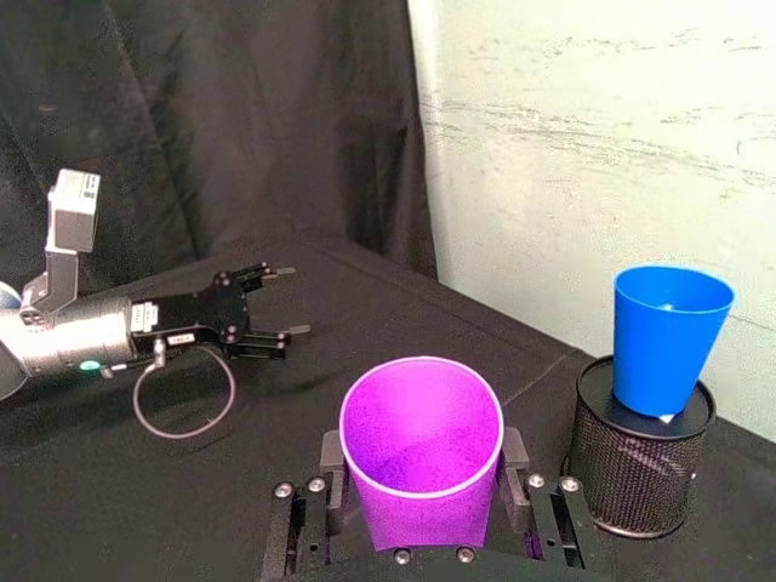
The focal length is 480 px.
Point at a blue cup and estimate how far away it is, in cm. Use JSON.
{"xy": [656, 369], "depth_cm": 28.2}
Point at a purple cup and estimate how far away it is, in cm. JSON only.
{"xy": [421, 421], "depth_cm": 17.2}
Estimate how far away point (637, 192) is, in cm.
68.3
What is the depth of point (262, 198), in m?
0.875
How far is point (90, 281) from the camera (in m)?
0.785
